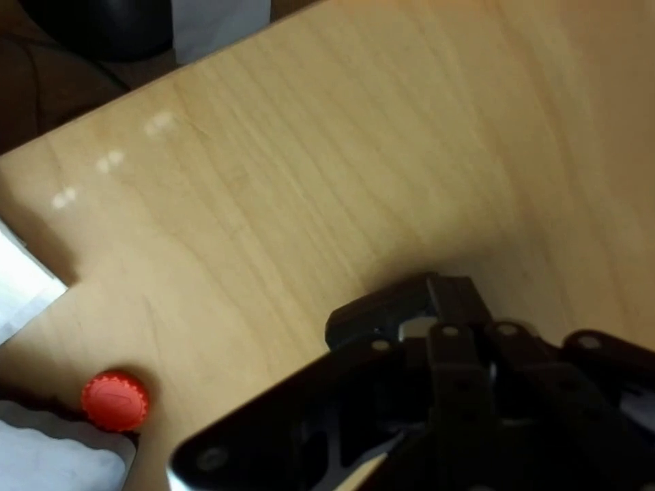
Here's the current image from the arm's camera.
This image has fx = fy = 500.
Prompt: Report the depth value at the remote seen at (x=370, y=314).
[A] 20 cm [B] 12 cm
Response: A

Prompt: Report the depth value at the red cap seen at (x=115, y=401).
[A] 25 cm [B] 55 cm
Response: A

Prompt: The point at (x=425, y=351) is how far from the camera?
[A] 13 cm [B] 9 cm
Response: A

